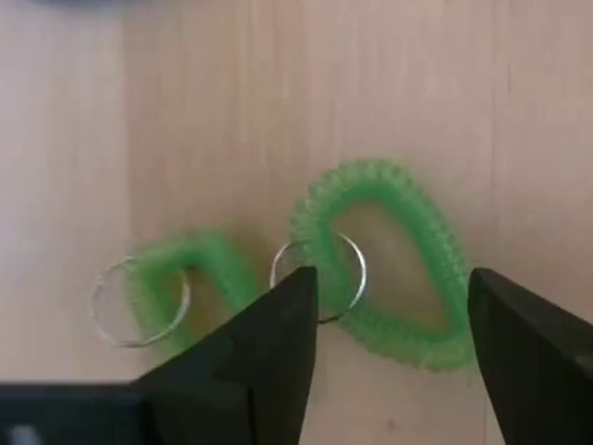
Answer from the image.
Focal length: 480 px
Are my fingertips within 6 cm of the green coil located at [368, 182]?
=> Yes.
